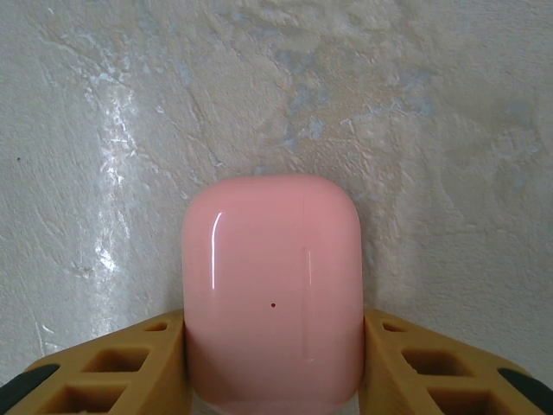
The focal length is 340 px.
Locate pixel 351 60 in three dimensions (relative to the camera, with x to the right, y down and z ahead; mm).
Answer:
(23, -43, 101)

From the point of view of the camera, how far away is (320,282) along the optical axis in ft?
0.262

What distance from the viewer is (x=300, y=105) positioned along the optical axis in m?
0.100

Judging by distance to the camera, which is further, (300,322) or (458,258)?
(458,258)

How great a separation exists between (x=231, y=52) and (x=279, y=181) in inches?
1.74

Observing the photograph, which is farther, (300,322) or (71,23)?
(71,23)

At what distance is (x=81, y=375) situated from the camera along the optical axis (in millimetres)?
61

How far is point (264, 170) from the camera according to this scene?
0.099m

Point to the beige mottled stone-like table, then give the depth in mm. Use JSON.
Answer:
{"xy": [104, 130], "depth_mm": 99}

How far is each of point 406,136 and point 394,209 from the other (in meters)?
0.022

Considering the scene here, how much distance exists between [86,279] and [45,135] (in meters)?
0.044

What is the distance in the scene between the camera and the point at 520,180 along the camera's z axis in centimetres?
10.1

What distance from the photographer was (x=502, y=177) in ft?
0.330

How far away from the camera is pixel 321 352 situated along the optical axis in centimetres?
7.9

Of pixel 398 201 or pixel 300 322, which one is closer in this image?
pixel 300 322

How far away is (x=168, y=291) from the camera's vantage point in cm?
9.8

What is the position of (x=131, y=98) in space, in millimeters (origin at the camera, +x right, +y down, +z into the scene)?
(-42, -31, 99)

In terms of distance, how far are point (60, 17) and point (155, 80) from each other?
34mm
